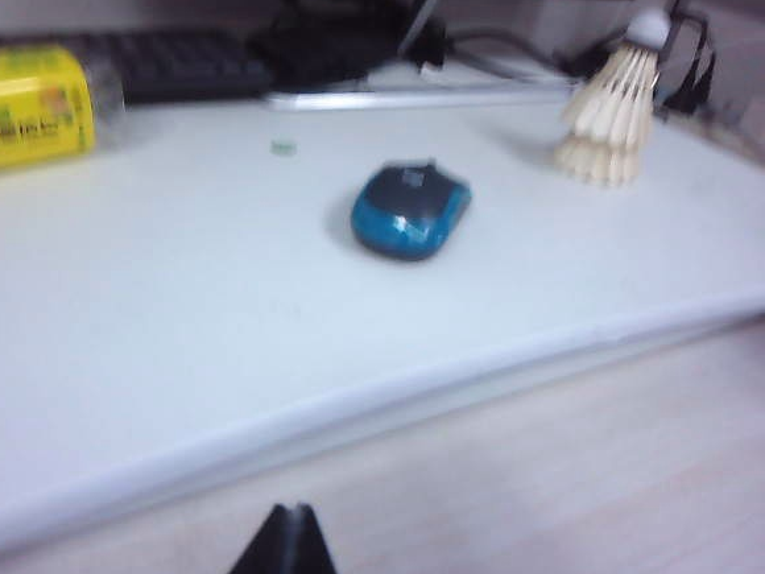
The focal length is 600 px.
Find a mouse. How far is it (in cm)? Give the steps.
Position in the image: (409, 207)
Edges: (368, 182), (448, 237)
Apparent size = sqrt((448 - 368)^2 + (237 - 182)^2) = 97 px
Physical size: about 5.3 cm
Distance = focal length * physical size / apparent size = 600 * 5.3 / 97 = 32.8 cm
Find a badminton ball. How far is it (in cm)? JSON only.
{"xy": [608, 115], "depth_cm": 41.9}
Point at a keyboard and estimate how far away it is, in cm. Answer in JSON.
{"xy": [165, 66], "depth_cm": 44.9}
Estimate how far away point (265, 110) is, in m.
0.479
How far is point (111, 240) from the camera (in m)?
0.307
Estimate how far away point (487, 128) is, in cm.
50.6
